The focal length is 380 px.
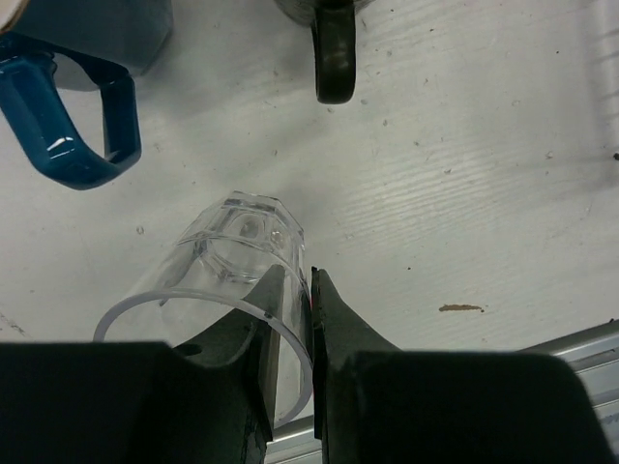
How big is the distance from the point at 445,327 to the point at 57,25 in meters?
0.226

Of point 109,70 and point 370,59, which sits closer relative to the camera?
point 109,70

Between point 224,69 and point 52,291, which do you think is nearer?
point 224,69

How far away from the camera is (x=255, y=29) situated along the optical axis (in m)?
0.185

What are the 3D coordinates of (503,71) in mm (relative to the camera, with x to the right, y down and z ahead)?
(98, -85, 194)

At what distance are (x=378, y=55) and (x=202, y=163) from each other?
0.107m

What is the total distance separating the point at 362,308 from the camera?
22.4cm

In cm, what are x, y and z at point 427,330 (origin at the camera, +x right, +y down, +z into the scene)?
(6.8, 5.8, 22.9)

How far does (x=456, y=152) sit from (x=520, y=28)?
0.222ft

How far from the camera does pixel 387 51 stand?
7.47 inches

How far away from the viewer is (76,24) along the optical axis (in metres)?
0.103

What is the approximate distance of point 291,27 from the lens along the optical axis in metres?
0.185

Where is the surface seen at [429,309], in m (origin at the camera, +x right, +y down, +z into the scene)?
(0.069, 0.045, 0.226)

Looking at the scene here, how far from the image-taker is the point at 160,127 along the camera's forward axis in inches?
7.66

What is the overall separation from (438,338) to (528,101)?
144 millimetres

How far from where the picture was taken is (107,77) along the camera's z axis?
0.147 meters

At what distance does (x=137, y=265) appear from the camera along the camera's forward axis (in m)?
0.212

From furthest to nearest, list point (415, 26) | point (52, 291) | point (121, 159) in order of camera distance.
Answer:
point (52, 291), point (415, 26), point (121, 159)

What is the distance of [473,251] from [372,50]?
4.87 inches

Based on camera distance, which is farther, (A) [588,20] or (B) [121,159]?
(A) [588,20]

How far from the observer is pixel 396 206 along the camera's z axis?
0.209 metres

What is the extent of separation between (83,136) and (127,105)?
0.211 ft

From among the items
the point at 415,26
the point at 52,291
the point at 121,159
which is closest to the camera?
the point at 121,159
